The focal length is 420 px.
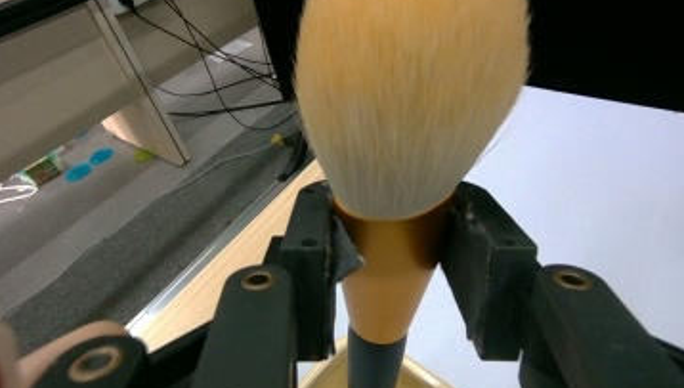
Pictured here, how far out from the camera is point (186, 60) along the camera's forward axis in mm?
1489

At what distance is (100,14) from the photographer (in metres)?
1.194

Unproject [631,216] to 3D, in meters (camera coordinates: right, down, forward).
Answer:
(0.251, 0.020, 0.349)

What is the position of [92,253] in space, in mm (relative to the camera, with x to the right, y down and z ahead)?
(-803, 191, 1353)

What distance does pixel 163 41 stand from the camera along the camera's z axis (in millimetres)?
1392

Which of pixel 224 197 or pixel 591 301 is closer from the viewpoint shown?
pixel 591 301

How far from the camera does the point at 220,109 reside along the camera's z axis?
186.4 cm

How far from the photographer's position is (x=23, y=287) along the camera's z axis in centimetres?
129.5

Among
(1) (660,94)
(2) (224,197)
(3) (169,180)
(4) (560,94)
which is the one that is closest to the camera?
(4) (560,94)

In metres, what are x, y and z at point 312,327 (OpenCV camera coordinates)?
(-0.006, 0.025, 0.080)

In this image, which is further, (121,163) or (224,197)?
(121,163)

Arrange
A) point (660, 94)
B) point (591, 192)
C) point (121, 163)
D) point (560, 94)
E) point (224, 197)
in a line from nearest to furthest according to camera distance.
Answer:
1. point (591, 192)
2. point (560, 94)
3. point (660, 94)
4. point (224, 197)
5. point (121, 163)

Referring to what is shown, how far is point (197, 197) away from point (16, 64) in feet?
2.032

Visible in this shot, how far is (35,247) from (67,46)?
695 mm

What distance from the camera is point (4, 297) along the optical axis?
1282 mm

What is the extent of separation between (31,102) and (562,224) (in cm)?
135.0

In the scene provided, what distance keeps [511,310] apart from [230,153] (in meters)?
1.619

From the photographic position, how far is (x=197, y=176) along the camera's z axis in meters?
1.547

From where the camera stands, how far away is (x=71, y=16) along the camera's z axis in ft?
3.783

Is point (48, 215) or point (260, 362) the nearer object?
point (260, 362)

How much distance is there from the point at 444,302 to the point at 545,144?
221mm

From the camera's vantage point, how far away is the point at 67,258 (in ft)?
4.439

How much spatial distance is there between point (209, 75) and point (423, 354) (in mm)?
2067
